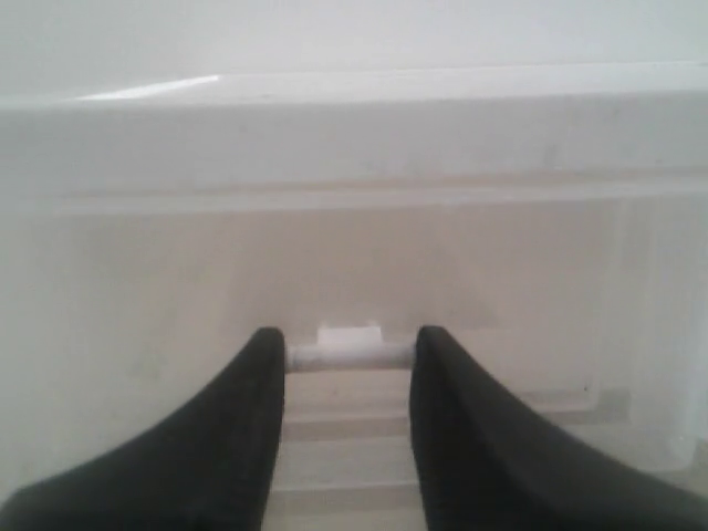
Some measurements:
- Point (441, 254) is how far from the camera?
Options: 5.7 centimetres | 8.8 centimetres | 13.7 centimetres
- 13.7 centimetres
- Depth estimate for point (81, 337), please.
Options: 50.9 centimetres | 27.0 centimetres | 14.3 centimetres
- 14.3 centimetres
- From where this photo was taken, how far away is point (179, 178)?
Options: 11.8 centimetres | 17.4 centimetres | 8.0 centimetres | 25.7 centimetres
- 11.8 centimetres
